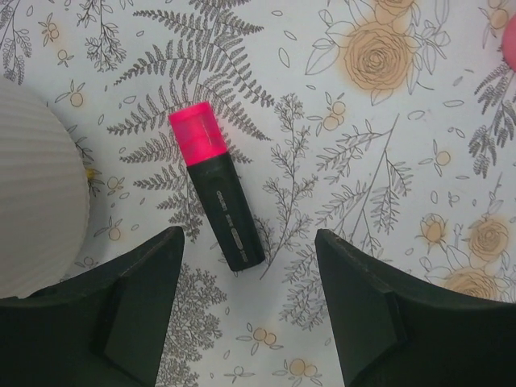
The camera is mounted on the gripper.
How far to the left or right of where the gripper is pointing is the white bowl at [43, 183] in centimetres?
My estimate is 9.3 centimetres left.
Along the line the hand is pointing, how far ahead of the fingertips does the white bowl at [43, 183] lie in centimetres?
The white bowl at [43, 183] is 1.3 centimetres ahead.
